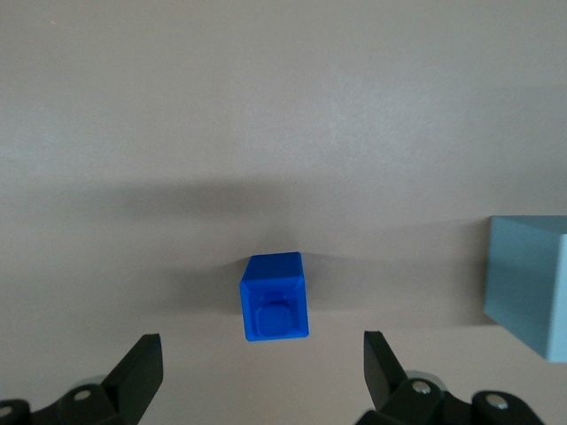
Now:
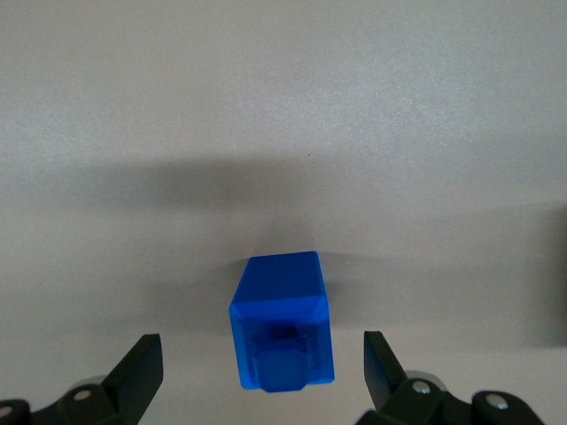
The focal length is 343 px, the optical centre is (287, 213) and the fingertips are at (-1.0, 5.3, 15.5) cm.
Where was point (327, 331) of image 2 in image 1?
[304, 304]
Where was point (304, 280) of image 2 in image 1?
[290, 267]
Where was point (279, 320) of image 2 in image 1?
[273, 292]
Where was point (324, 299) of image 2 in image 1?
[302, 279]
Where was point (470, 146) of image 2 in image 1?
[409, 179]
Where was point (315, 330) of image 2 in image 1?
[296, 301]
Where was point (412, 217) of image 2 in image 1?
[369, 228]
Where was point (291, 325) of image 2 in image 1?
[281, 296]
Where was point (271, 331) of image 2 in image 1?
[267, 299]
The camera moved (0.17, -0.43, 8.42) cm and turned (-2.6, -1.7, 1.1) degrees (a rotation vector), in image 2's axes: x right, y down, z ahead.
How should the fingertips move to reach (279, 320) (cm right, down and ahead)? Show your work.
In image 1: (273, 292)
Lens distortion: small
With the camera's turn undone = (273, 292) rotated by (2.6, 1.7, -1.1) degrees = (285, 276)
Shift in y = 276 - 320 = -44 px
Pixels from centre = 276 - 213 = 63 px
Depth = (focal length · move down - pixels from centre · move ahead) / shift = (343 · (-0.43) - 63 · 8.42) / (-44) = (-147.49 - 530.46) / (-44) = -677.95 / (-44) = 15.4 cm
Right of the camera = (x - centre x) · depth / focal length = (279 - 287) · 15.4 / 343 = -0.4 cm
Down from the camera = (y - centre y) · depth / focal length = (320 - 213) · 15.4 / 343 = 4.8 cm
Offset = (right, down, depth) - fingertips = (-0.4, 4.8, 15.4) - (-1.0, 5.3, 15.5) = (0.6, -0.5, -0.1) cm
Between the fingers? yes
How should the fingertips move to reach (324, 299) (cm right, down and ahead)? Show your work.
In image 1: (302, 279)
Lens distortion: small
With the camera's turn undone = (302, 279) rotated by (2.6, 1.7, -1.1) degrees = (313, 263)
Shift in y = 263 - 299 = -36 px
Pixels from centre = 263 - 213 = 50 px
Depth = (focal length · move down - pixels from centre · move ahead) / shift = (343 · (-0.43) - 50 · 8.42) / (-36) = (-147.49 - 421) / (-36) = -568.49 / (-36) = 15.8 cm
Right of the camera = (x - centre x) · depth / focal length = (324 - 287) · 15.8 / 343 = 1.7 cm
Down from the camera = (y - centre y) · depth / focal length = (299 - 213) · 15.8 / 343 = 4.0 cm
Offset = (right, down, depth) - fingertips = (1.7, 4.0, 15.8) - (-1.0, 5.3, 15.5) = (2.7, -1.3, 0.3) cm
Between the fingers? maybe
